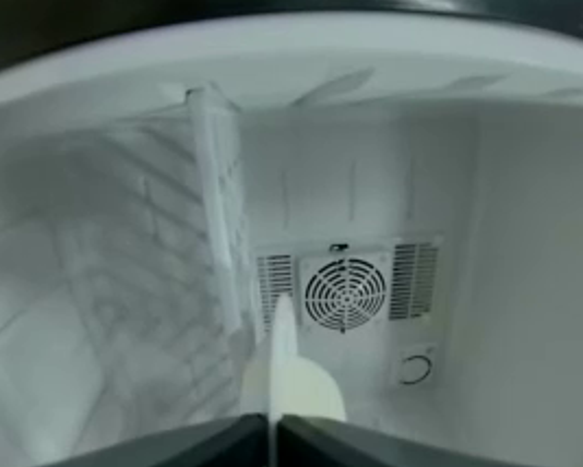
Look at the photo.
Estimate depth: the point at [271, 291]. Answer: 31.5 cm.
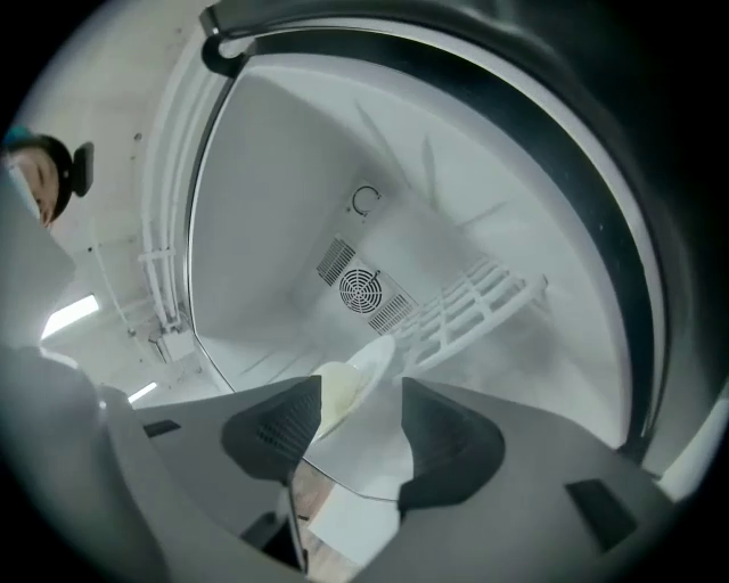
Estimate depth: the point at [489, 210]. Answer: 6.6 cm.
